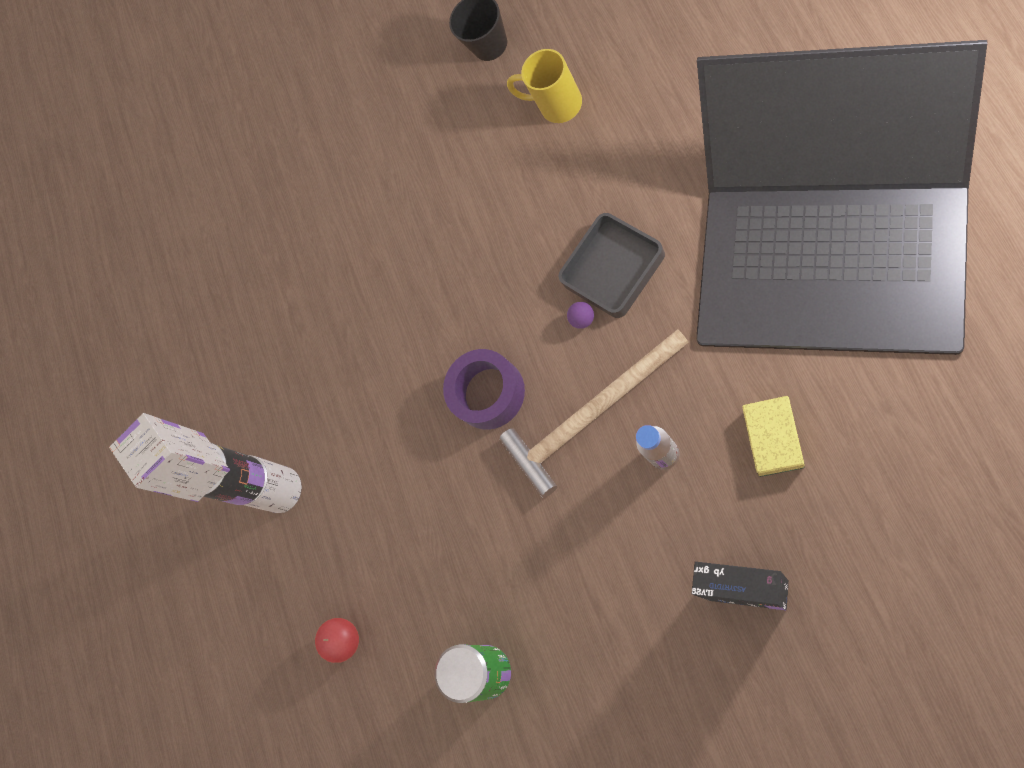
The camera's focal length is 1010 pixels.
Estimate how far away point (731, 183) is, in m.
1.472
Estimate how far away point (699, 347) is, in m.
1.453
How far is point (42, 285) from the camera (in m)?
1.866
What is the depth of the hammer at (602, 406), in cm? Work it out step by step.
Real size ≈ 26.9 cm
Opposite edges: (521, 467), (671, 356)
Apparent size = √((671 − 521)² + (467 − 356)²) = 187 px
Distance = focal length × real size ÷ apparent size = 1010 × 26.9 ÷ 187 = 145.3 cm
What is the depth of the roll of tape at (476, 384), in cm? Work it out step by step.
Real size ≈ 12.2 cm
Opposite edges: (449, 368), (519, 409)
Apparent size = √((519 − 449)² + (409 − 368)²) = 81 px
Distance = focal length × real size ÷ apparent size = 1010 × 12.2 ÷ 81 = 152.1 cm
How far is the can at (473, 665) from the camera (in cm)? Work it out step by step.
Real size ≈ 7.1 cm
Opposite edges: (473, 645), (473, 701)
Apparent size = 701 − 645 = 56 px
Distance = focal length × real size ÷ apparent size = 1010 × 7.1 ÷ 56 = 128.1 cm
